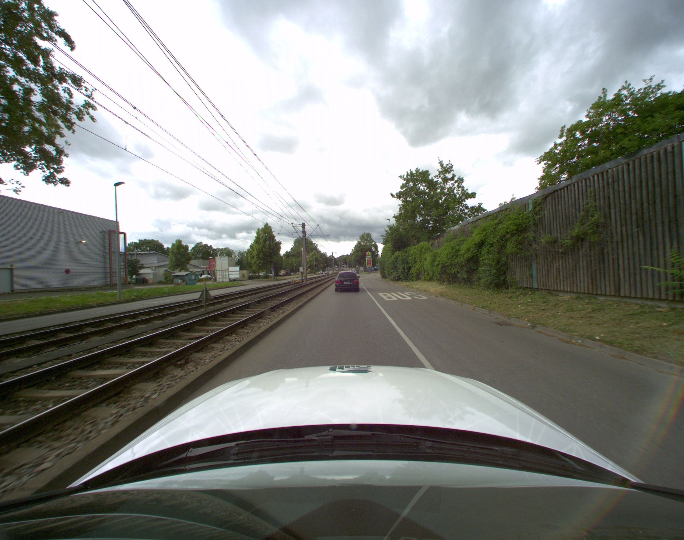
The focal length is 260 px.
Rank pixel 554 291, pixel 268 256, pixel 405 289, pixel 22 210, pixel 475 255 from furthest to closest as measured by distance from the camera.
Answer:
pixel 268 256 → pixel 22 210 → pixel 405 289 → pixel 475 255 → pixel 554 291

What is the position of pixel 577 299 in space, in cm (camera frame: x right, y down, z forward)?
(636, 84, 705)

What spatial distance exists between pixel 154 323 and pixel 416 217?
81.7 feet

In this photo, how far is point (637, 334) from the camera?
4.51 metres

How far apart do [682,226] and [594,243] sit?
5.24 feet

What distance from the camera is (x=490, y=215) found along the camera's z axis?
10.9 meters

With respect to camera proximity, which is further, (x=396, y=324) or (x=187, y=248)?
(x=187, y=248)

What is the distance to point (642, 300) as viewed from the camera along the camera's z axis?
5.70m

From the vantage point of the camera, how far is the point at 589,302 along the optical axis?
21.6ft

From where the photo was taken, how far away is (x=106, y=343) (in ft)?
18.3

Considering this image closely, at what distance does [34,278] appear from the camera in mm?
26034

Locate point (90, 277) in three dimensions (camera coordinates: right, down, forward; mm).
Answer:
(-32168, 1106, 32092)

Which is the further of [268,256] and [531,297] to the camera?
[268,256]

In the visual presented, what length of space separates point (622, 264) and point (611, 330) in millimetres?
2048

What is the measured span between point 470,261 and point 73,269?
1655 inches

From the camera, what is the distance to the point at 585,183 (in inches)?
263

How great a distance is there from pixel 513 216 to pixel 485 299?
10.3ft

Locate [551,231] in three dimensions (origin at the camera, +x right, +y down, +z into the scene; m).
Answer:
(6.28, -1.12, 7.83)

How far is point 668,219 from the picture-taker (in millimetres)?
4997

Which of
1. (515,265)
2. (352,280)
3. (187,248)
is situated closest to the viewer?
(515,265)

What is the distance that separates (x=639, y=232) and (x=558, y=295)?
2.89 m

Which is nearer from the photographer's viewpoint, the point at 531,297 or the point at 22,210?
the point at 531,297

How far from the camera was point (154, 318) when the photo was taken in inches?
335
